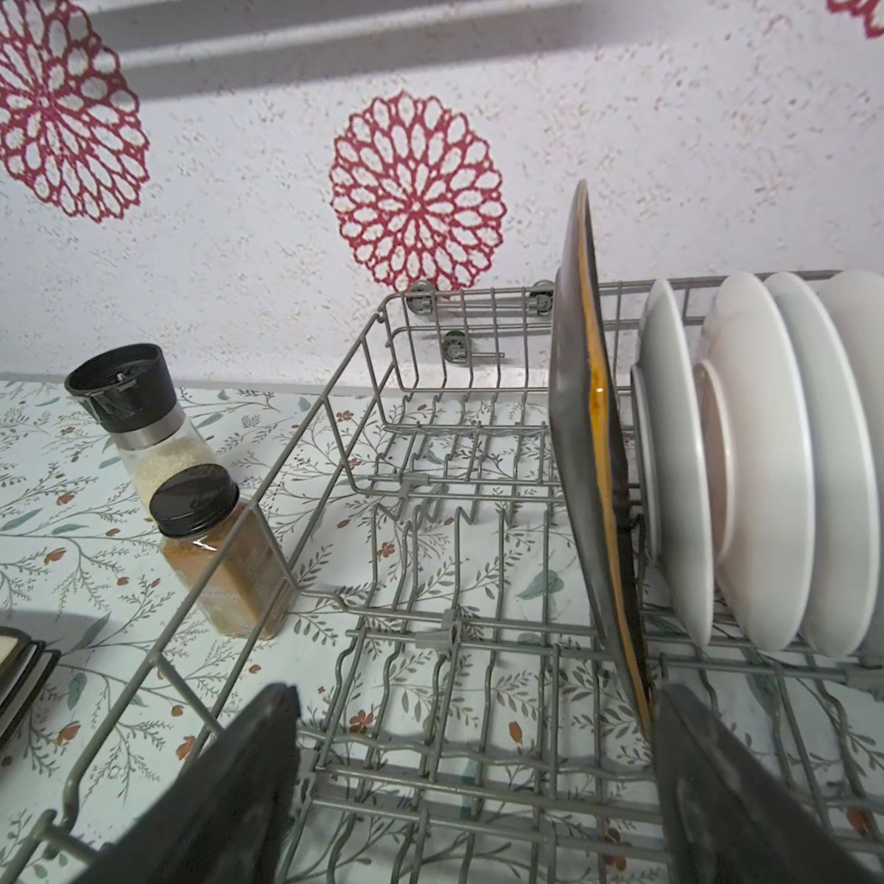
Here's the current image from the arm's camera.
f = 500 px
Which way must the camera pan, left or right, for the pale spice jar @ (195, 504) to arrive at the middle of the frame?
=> left
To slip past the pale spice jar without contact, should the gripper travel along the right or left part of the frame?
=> right
